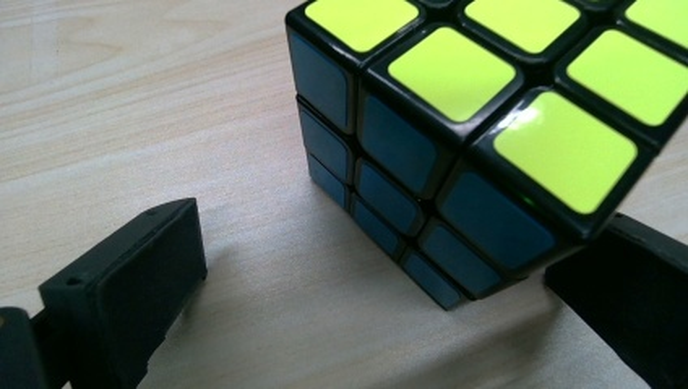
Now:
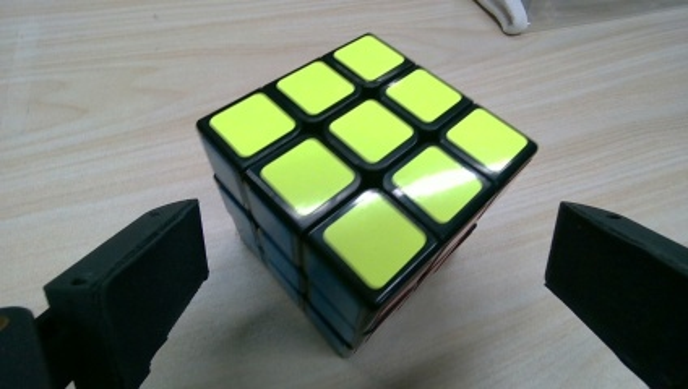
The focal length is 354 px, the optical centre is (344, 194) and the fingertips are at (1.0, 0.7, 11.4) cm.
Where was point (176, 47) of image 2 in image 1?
out of view
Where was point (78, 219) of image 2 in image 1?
[129, 167]
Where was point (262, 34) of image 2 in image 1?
out of view
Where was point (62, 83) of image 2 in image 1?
[90, 19]
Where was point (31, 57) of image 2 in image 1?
out of view
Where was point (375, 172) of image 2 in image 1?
[540, 66]
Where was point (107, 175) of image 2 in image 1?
[154, 118]
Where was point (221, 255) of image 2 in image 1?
[291, 200]
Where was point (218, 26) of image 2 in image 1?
out of view
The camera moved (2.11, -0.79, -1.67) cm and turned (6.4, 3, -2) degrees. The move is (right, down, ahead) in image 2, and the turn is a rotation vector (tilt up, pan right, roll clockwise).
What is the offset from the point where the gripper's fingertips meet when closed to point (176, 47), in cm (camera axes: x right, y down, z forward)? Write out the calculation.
Match in image 1: out of view, so can't triangulate
Estimated depth ≈ 18.0 cm
Right of the camera = (x - centre x) * depth / focal length = (176 - 344) * 18.0 / 354 = -8.5 cm
Down from the camera = (y - centre y) * depth / focal length = (47 - 194) * 18.0 / 354 = -7.5 cm
From the fingertips = (right, down, depth) - fingertips = (-8.5, -7.5, 18.0) - (1.0, 0.7, 11.4) = (-9.5, -8.2, 6.6) cm
Would the fingertips close on that exact spot? no
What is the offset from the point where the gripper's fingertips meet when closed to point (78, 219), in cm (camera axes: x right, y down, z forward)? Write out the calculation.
Match in image 1: (129, 167)
Lens distortion: small
Corrected for the turn = (129, 167) rotated by (-6.4, -3, 2) degrees = (104, 198)
Disparity in x = 104 - 78 = 26 px
Pixels from centre = 104 - 344 = -240 px
Depth = (focal length * move right - pixels from centre * move ahead) / disparity = (354 * 2.11 - (-240) * (-1.67)) / 26 = (746.94 - 400.8) / 26 = 346.14 / 26 = 13.3 cm
Right of the camera = (x - centre x) * depth / focal length = (78 - 344) * 13.3 / 354 = -10.0 cm
Down from the camera = (y - centre y) * depth / focal length = (219 - 194) * 13.3 / 354 = 0.9 cm
From the fingertips = (right, down, depth) - fingertips = (-10.0, 0.9, 13.3) - (1.0, 0.7, 11.4) = (-11.0, 0.2, 1.9) cm
Would the fingertips close on that exact spot? no
